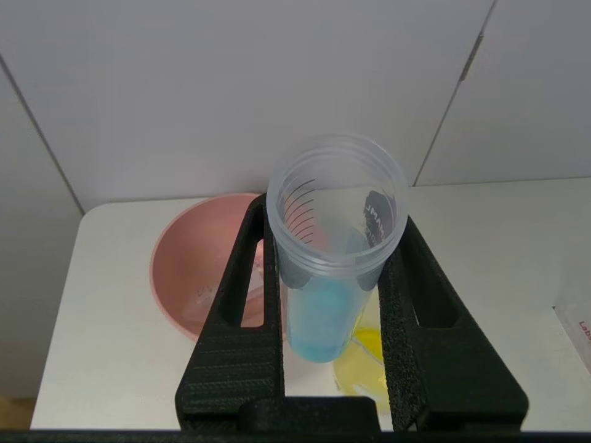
Looking through the camera, the spot at 34,37 is about 290 mm away.
Measured in 3D, the distance from the spot at 482,378 to the spot at 47,97 is 383 mm.
From the lens, the spot at 47,97 is about 332 mm away.
The distance between the camera and the spot at 72,367 comes out to 346 mm.
